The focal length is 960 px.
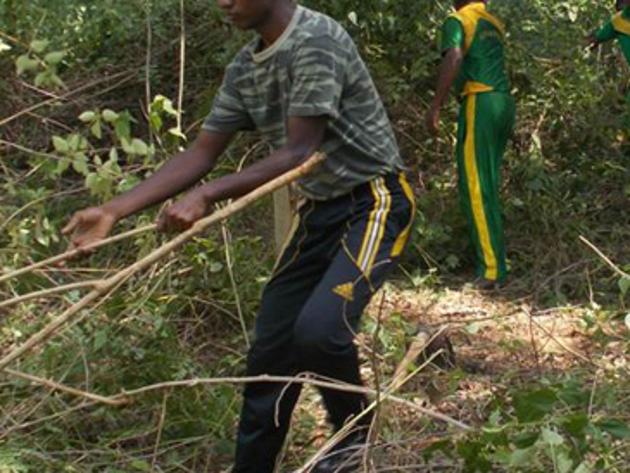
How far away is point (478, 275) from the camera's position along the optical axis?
5508mm

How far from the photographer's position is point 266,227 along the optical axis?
208 inches

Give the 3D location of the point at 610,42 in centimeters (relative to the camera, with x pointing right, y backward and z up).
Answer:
(227, -722, 149)

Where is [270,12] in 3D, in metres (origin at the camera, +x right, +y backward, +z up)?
(-0.13, -2.79, 0.65)

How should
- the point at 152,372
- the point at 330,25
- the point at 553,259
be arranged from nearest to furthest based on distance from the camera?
the point at 330,25 → the point at 152,372 → the point at 553,259

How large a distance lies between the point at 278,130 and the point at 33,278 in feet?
5.27

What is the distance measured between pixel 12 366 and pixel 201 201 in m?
1.47

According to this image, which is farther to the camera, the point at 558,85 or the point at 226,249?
the point at 558,85

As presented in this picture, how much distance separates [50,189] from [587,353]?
3.04m

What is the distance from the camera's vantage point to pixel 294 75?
2.73 m

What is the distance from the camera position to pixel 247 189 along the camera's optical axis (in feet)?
8.46

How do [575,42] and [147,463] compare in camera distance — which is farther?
[575,42]

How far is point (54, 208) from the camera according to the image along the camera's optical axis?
5225 millimetres

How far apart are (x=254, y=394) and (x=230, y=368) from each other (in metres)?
1.12

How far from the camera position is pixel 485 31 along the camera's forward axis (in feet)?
17.4

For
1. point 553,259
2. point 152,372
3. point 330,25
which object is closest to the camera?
point 330,25

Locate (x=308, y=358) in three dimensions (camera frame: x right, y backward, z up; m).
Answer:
(-0.02, -2.75, -0.34)

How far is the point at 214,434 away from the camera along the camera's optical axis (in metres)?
3.38

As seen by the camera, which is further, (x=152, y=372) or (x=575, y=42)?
(x=575, y=42)

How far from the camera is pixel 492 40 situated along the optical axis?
17.5ft

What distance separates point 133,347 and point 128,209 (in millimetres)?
1167

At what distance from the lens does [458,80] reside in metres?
5.48

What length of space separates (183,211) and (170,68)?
4.41m
